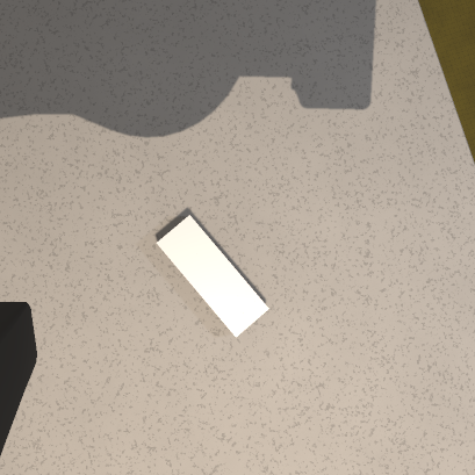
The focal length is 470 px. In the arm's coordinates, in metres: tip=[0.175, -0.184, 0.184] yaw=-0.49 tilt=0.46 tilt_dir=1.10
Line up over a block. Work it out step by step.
Block: at (213, 275)
Spot straight below the gripper: (211, 280)
Offset right in the picture ≈ 0.001 m
Offset up in the picture ≈ 0.003 m
Picture right, in the arm's axes = (cos(yaw), sin(yaw)) = (cos(-0.49), sin(-0.49)) = (0.882, -0.471)
Picture up, in the arm's axes = (-sin(yaw), cos(yaw)) = (0.471, 0.882)
Move = offset right * picture right + offset up * picture up = 0.001 * (0.882, -0.471) + 0.003 * (0.471, 0.882) = (0.002, 0.002) m
Goal = tip + move = (0.175, -0.184) + (0.002, 0.002) = (0.177, -0.182) m
Length of the move = sqrt(0.002^2 + 0.002^2) = 0.003 m
Lined up already (within 0.02 m)? 0.003 < 0.02, so yes
